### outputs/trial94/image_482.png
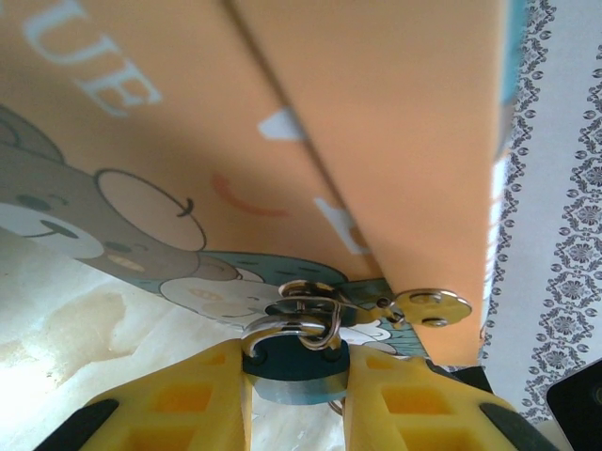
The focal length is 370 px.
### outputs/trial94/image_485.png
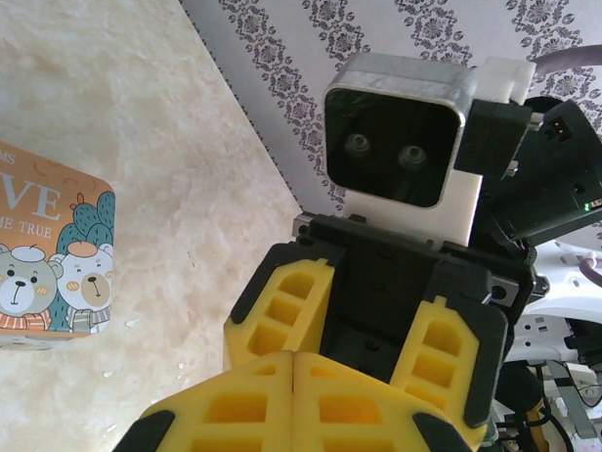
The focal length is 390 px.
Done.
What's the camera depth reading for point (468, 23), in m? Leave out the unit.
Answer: 0.610
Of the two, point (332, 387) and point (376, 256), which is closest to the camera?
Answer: point (332, 387)
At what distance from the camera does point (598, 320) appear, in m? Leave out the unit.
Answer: 0.328
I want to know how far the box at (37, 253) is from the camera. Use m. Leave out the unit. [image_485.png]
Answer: 0.253
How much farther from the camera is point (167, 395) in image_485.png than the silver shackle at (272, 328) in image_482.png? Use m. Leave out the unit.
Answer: 0.299
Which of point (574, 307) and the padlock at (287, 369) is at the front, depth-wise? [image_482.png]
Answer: padlock at (287, 369)
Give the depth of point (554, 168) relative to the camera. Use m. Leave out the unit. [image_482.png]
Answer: 0.578
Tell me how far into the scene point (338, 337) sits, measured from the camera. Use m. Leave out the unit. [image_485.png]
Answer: 0.171
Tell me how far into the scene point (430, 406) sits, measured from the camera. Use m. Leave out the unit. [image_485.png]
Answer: 0.067
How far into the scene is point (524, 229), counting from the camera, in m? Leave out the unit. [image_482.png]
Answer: 0.604
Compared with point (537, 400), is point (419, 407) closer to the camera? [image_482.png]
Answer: Yes
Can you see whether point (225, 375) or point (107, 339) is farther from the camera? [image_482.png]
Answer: point (107, 339)
